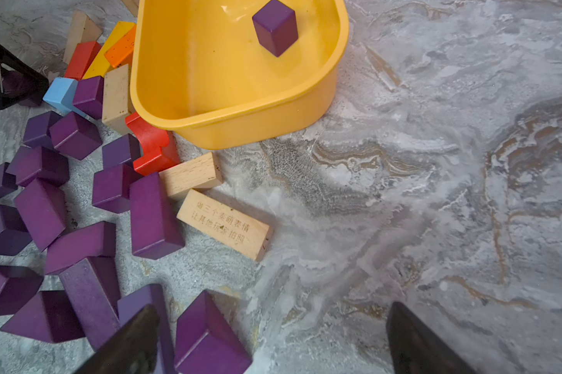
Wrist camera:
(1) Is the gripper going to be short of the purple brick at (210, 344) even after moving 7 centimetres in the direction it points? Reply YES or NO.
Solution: NO
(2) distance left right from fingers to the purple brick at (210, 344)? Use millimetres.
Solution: 37 left
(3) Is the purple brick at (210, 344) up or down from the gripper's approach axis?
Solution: down
